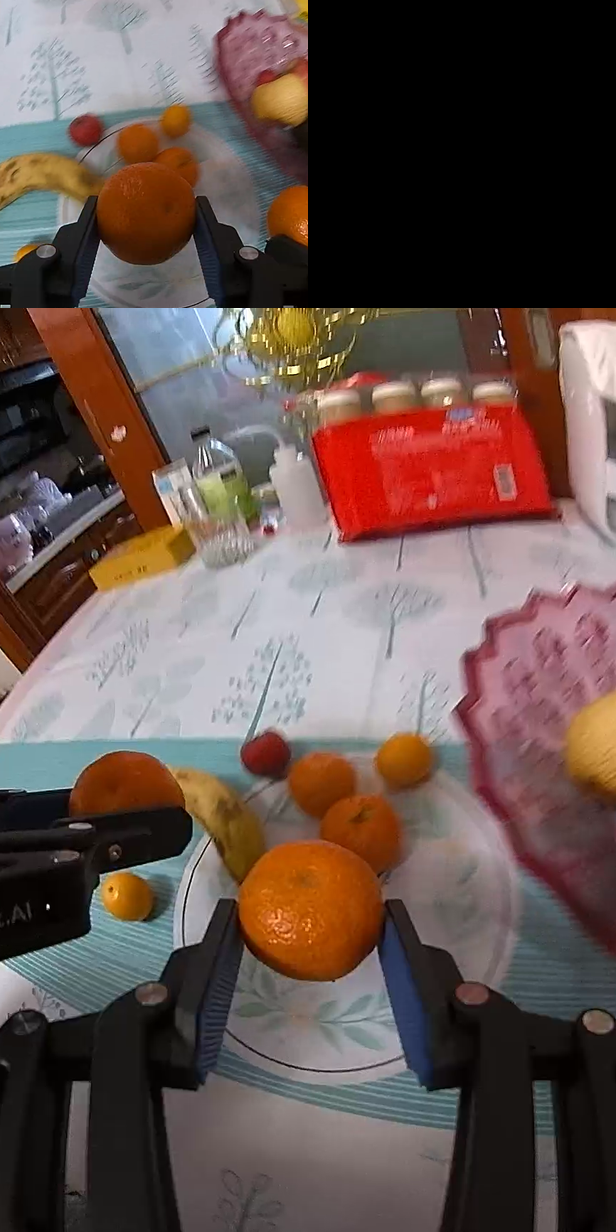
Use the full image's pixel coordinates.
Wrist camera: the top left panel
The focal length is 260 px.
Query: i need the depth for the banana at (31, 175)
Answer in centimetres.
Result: 20.9cm
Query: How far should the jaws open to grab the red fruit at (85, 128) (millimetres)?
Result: 35mm
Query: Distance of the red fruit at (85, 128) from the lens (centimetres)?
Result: 23.7cm
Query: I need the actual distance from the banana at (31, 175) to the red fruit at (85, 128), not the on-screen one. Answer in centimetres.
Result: 6.6cm
